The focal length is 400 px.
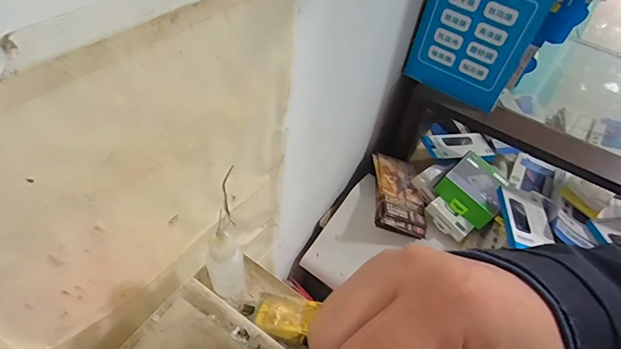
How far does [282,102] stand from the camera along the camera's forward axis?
1.721 ft

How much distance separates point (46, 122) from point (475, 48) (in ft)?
2.56

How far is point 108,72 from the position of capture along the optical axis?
11.58 inches

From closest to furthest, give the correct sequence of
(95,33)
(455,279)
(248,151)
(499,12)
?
(455,279) < (95,33) < (248,151) < (499,12)

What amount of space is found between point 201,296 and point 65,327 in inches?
6.17

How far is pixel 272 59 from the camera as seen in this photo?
456 mm

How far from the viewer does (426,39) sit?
858 millimetres

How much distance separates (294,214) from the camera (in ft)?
3.09

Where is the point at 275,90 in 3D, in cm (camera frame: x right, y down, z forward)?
(-4.4, -10.4, 49.5)

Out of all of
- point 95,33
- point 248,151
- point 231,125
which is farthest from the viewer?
point 248,151

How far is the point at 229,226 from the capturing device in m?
0.56

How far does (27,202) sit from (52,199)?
0.74 inches

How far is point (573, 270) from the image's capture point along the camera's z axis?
0.618 feet

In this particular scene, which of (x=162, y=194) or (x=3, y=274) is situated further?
(x=162, y=194)

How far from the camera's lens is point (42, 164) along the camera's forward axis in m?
0.29

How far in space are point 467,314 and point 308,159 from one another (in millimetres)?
741

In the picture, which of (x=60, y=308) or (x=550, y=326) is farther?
(x=60, y=308)

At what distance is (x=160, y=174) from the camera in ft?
1.30

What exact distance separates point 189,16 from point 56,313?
29.3 cm

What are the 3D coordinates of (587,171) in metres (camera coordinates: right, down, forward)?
(0.572, -0.007, 0.833)

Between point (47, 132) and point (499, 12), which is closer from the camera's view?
point (47, 132)

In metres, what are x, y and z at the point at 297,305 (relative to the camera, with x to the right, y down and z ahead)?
(-0.013, 0.129, 0.396)

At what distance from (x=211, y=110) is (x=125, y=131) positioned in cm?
9.5
